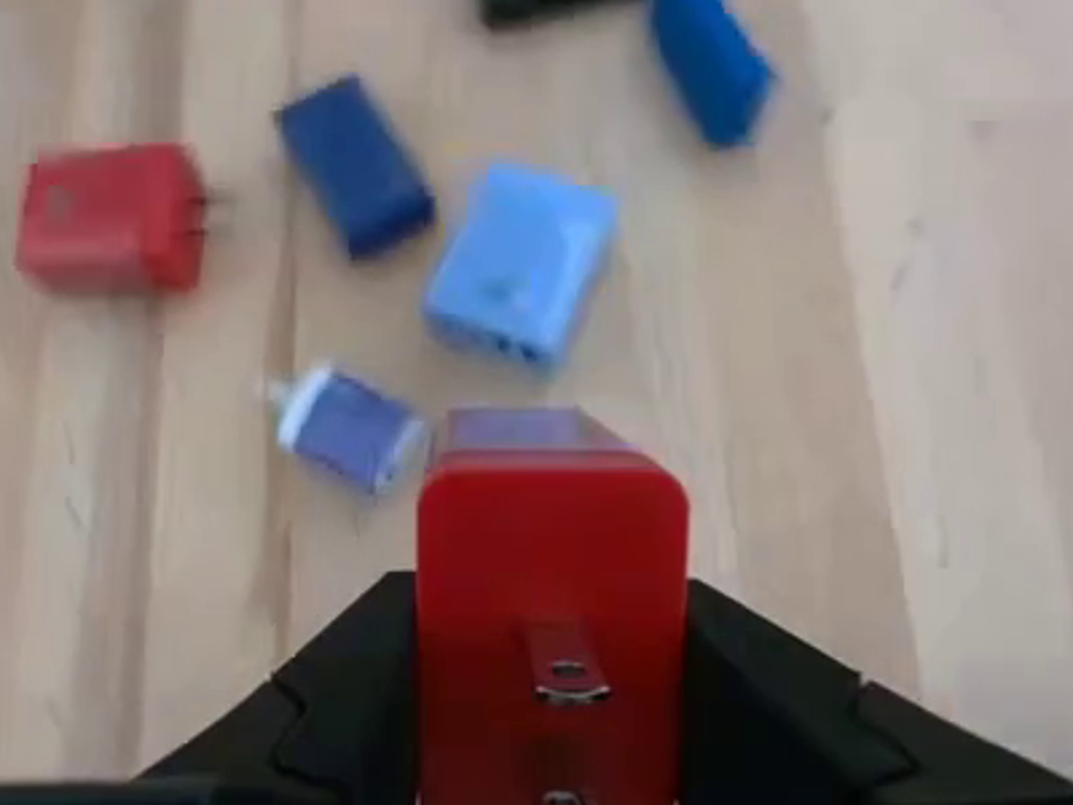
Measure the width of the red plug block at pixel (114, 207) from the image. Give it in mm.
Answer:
about 58 millimeters
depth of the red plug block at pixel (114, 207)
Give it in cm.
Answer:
about 28.2 centimeters
